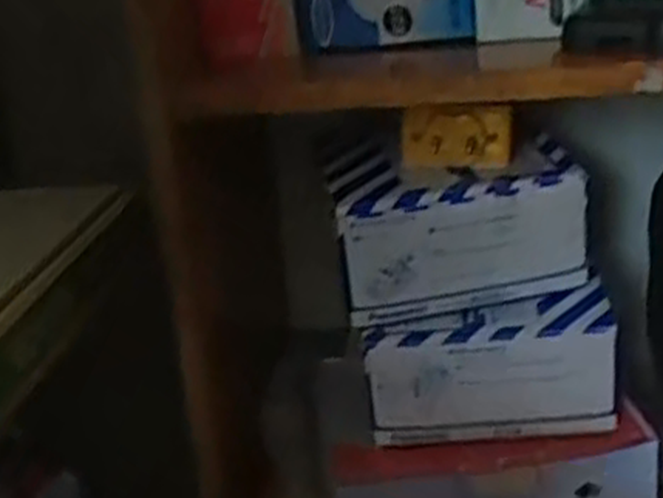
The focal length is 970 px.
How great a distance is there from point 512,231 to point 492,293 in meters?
0.038

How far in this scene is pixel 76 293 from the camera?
648mm

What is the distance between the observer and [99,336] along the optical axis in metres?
0.667

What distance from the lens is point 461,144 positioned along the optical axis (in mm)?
547

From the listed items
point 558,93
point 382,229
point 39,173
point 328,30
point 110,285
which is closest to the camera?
point 558,93

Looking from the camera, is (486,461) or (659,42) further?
(486,461)

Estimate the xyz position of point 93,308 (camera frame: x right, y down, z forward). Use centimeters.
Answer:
(-15.9, 4.0, 65.3)

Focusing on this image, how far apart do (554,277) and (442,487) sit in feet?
0.436

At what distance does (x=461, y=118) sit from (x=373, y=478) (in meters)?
0.201

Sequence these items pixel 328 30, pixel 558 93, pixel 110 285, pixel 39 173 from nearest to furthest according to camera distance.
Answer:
pixel 558 93
pixel 328 30
pixel 110 285
pixel 39 173

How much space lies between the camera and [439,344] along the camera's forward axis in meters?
0.556

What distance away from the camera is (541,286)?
55.1 cm

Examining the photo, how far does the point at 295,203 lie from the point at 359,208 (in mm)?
180

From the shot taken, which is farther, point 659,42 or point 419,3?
point 419,3

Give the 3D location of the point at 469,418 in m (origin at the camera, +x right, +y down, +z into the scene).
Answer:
(0.078, 0.096, 0.556)

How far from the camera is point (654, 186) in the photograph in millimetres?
666

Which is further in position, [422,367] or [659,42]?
[422,367]

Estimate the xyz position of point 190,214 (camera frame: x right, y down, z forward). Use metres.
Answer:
(-0.081, -0.020, 0.561)

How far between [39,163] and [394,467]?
378 mm

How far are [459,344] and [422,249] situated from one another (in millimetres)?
57

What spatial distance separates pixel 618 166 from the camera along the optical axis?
640 mm

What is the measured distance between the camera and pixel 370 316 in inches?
21.54

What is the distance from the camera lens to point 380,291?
0.542m
